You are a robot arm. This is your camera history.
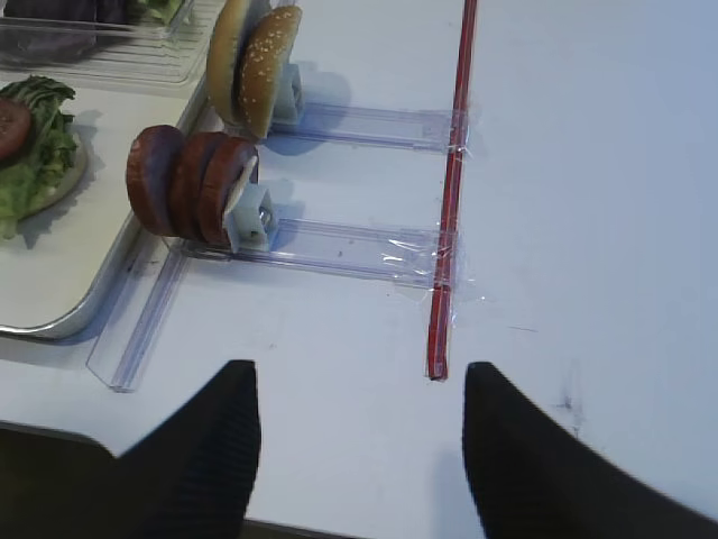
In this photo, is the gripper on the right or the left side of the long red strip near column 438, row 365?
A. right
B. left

B

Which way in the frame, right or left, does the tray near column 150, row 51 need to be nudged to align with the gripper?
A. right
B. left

A

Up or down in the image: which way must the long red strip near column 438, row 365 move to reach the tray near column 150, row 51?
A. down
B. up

B

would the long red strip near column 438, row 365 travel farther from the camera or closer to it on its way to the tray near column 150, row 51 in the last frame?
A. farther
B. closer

A

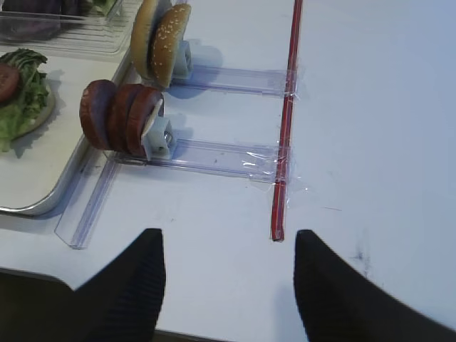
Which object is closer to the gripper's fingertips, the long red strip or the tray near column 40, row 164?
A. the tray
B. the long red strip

B

